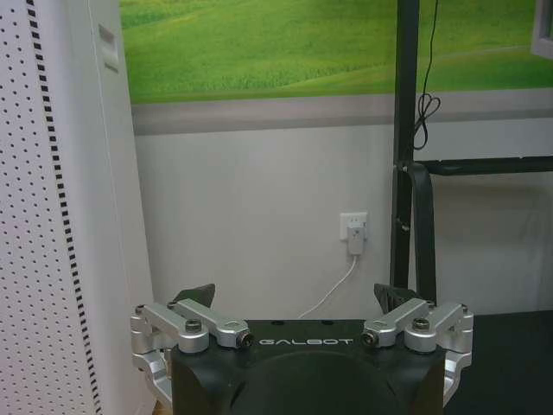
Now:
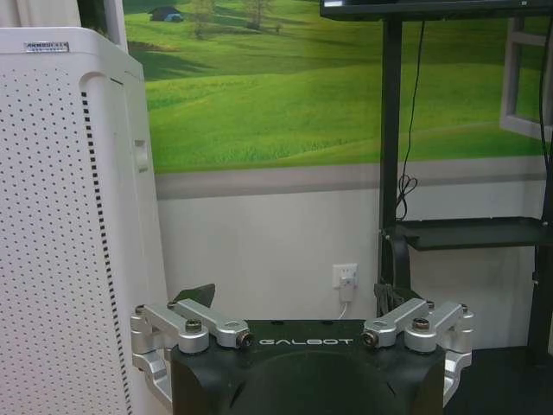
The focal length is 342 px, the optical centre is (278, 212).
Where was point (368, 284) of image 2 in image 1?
[380, 234]
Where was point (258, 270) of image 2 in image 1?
[254, 219]
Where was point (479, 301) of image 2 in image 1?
[504, 256]
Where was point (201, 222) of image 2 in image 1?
[188, 162]
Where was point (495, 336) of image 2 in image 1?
[522, 299]
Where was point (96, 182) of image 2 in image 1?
[39, 49]
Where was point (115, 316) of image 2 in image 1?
[68, 232]
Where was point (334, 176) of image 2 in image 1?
[341, 109]
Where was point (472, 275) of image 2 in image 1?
[497, 227]
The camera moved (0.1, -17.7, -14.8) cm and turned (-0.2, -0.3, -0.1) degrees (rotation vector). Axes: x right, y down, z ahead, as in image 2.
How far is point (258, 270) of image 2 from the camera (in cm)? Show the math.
Match in image 1: (254, 219)
Lens distortion: small
With the camera's turn undone = (254, 219) rotated by (0.2, 0.3, 0.1) degrees = (256, 218)
Parallax in y = 218 - 270 = -52 px
Pixels from centre = 218 - 212 = 6 px
Depth = (focal length · move down - pixels from centre · move ahead) / parallax = (342 · (-17.7) - 6 · (-14.8)) / (-52) = (-6053.4 - (-88.8)) / (-52) = -5964.6 / (-52) = 114.7 cm
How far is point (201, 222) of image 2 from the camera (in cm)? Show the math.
Match in image 1: (188, 162)
Lens distortion: small
With the camera's turn undone = (188, 162) rotated by (0.2, 0.3, 0.1) degrees = (190, 161)
Parallax in y = 161 - 222 = -61 px
Pixels from centre = 161 - 212 = -51 px
Depth = (focal length · move down - pixels from centre · move ahead) / parallax = (342 · (-17.7) - (-51) · (-14.8)) / (-61) = (-6053.4 - 754.8) / (-61) = -6808.2 / (-61) = 111.6 cm
